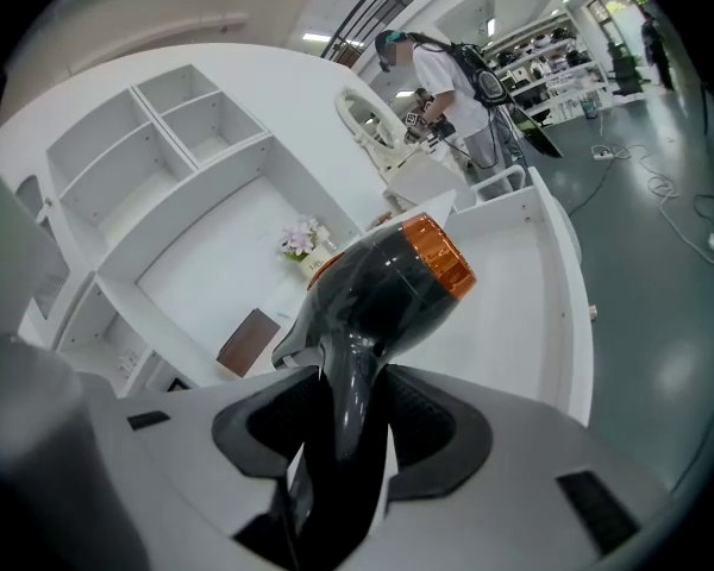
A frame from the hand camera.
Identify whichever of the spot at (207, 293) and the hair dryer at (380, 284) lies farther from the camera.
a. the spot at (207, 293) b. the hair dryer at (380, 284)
a.
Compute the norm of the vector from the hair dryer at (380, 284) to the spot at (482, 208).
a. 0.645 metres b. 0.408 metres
b.
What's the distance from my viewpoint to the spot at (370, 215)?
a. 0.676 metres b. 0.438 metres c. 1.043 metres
c.
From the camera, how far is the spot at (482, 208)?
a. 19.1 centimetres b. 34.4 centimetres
b.
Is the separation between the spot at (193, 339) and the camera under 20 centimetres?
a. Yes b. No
b.
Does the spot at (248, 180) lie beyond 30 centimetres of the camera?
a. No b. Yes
b.
